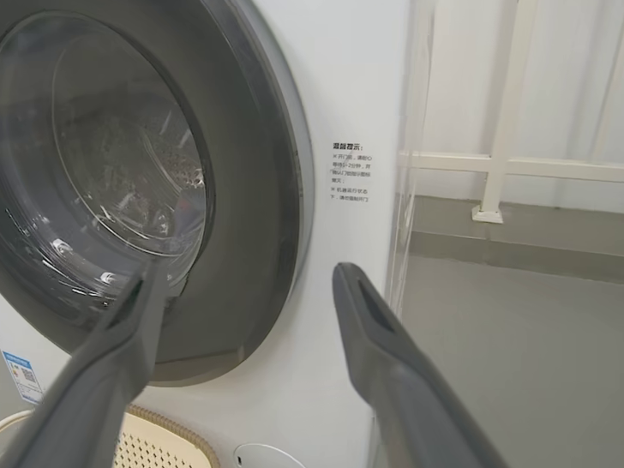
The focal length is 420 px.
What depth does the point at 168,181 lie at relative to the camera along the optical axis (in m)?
0.409

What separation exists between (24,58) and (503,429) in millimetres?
802

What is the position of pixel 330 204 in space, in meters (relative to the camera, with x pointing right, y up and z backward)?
(0.014, 0.023, -0.340)

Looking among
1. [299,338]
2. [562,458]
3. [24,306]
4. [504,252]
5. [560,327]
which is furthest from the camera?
[504,252]

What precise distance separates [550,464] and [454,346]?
0.241 m

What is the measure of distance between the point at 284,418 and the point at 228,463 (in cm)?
13.5

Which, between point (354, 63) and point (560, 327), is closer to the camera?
point (354, 63)

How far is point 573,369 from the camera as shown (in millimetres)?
809

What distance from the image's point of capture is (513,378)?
30.81 inches

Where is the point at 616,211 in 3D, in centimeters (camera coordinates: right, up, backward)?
(76.1, 6.0, -118.3)

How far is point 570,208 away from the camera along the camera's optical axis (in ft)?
3.972

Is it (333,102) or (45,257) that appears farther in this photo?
(45,257)

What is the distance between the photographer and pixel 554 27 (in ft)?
3.153

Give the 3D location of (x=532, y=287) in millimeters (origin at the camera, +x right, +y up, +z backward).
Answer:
(479, -116, -1025)

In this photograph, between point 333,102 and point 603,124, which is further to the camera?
point 603,124

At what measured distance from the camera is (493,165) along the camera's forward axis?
1.050 metres

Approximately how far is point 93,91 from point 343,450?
455 millimetres

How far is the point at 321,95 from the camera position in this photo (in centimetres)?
30.4

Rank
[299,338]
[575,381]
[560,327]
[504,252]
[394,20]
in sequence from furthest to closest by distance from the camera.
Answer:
1. [504,252]
2. [560,327]
3. [575,381]
4. [299,338]
5. [394,20]

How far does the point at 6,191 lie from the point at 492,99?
1010 millimetres

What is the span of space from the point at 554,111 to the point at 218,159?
3.235 feet

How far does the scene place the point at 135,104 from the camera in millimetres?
381

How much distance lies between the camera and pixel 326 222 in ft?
1.143
